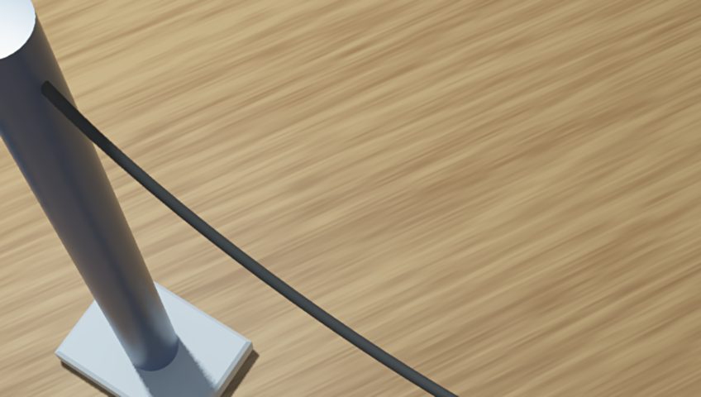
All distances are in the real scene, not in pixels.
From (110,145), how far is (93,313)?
0.268 meters

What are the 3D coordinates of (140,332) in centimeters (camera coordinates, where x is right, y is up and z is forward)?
(-9.9, -6.3, 56.7)

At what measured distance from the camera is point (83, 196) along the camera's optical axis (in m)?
0.436

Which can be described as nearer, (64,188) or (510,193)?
(64,188)

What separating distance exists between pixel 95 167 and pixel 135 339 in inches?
6.38

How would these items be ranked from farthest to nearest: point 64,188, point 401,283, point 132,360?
point 401,283 > point 132,360 > point 64,188

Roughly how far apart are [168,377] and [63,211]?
19.9 centimetres

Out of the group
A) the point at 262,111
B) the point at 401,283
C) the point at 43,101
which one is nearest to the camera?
the point at 43,101

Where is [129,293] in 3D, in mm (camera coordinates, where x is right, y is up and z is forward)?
(-96, -41, 524)

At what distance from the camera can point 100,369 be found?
2.039ft

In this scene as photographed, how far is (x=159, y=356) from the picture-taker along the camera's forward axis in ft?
1.985

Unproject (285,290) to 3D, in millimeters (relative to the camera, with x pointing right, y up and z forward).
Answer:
(-22, -31, 402)

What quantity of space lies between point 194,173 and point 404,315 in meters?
0.146

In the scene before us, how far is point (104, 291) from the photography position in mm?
516

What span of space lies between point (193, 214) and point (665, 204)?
1.180ft

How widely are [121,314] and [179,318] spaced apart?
9.2cm

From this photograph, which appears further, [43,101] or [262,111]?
[262,111]

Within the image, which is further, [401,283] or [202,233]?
[401,283]

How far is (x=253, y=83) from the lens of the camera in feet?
2.331

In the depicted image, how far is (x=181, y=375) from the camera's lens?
0.620 meters

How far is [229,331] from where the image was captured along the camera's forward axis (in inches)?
24.78

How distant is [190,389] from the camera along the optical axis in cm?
61.6

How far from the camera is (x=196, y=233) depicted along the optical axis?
0.670m
